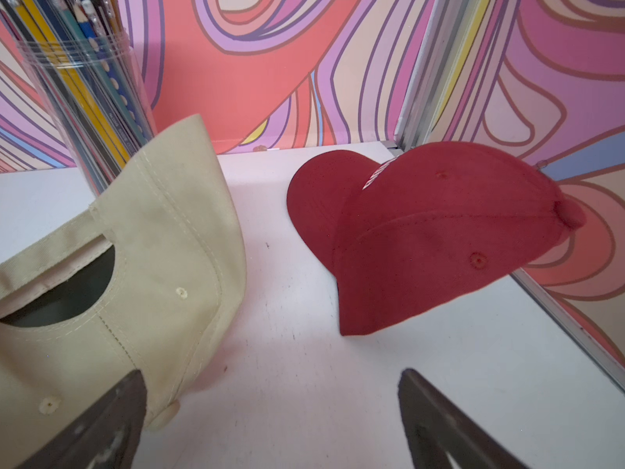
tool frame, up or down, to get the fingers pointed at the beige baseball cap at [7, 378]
down
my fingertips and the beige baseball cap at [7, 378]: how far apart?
about 15.7 cm
